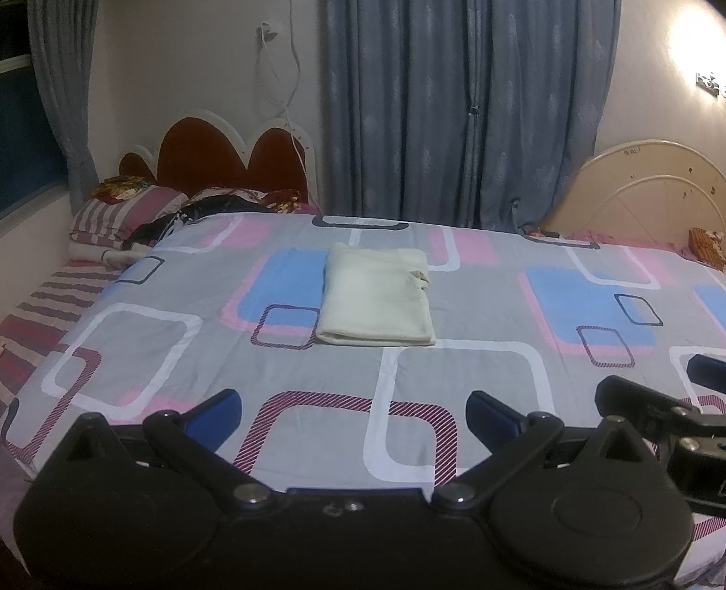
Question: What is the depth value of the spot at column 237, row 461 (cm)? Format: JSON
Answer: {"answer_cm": 34.4}

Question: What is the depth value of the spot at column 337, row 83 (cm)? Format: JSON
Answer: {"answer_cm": 138.4}

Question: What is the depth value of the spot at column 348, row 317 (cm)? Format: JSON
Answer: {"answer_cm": 51.7}

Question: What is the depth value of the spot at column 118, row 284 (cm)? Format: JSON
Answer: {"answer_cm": 60.4}

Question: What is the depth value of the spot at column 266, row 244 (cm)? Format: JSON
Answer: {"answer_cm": 76.6}

